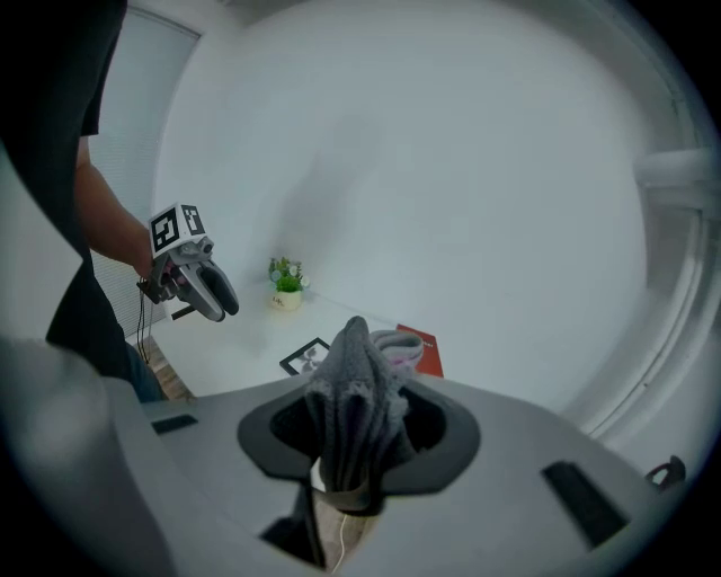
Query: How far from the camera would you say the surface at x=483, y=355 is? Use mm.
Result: Depth: 644 mm.
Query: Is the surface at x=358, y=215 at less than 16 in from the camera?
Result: no
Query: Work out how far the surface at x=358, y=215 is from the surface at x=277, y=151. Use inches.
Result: I get 20.5 in.
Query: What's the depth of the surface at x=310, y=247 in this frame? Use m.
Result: About 0.726 m from the camera.
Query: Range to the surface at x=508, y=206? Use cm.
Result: The depth is 46.4 cm.
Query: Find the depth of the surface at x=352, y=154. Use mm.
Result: Approximately 562 mm.
